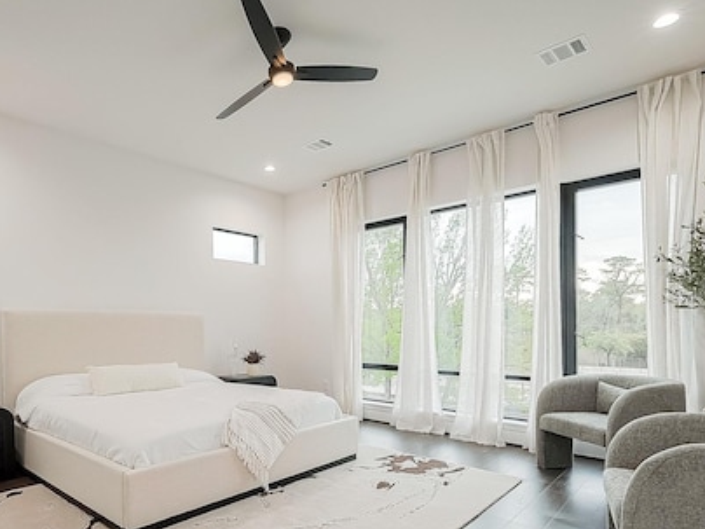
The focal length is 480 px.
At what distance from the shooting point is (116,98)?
3934mm

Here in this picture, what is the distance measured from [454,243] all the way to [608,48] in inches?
92.5

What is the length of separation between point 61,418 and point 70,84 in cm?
266

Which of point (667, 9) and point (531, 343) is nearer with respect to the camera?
point (667, 9)

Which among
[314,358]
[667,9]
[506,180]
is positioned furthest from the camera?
[314,358]

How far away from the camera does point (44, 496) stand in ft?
9.70

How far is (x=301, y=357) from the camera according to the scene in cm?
672

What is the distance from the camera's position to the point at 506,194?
5.29 metres

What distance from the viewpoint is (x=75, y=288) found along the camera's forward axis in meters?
4.47

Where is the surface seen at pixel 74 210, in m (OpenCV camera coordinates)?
(-2.89, -0.56, 4.55)

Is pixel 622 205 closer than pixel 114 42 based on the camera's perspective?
No

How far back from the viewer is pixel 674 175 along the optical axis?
435 cm

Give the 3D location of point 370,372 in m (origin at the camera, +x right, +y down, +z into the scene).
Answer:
(0.19, 1.42, 6.25)

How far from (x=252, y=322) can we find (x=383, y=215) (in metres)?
2.26

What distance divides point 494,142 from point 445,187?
0.69m

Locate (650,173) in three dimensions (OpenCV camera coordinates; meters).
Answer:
(2.38, -0.73, 4.44)

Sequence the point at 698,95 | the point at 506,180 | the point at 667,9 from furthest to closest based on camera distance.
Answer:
the point at 506,180
the point at 698,95
the point at 667,9

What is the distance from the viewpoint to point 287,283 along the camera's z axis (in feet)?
23.0

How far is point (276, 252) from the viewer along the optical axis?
6.96 m

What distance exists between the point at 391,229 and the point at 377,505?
3740 millimetres

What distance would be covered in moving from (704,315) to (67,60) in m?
5.17

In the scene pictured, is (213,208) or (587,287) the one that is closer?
(587,287)

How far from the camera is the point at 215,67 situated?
358cm
